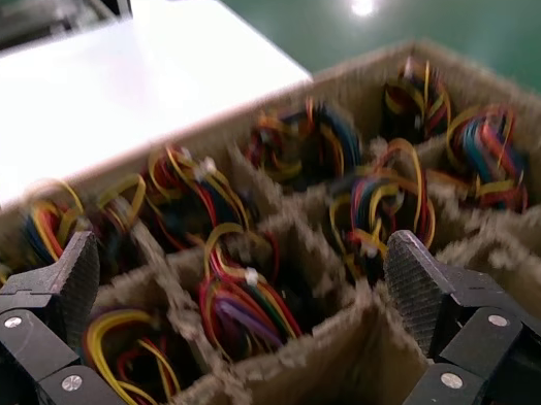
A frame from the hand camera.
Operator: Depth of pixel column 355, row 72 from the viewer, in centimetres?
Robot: Roughly 39 centimetres.
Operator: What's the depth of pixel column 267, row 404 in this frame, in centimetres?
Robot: Maybe 24 centimetres.
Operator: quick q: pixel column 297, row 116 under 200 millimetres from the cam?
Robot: No.
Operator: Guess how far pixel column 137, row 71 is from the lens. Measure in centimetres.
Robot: I'd say 86 centimetres.
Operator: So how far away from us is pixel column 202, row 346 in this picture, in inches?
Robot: Looks like 9 inches.
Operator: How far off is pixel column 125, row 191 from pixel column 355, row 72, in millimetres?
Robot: I get 214 millimetres.
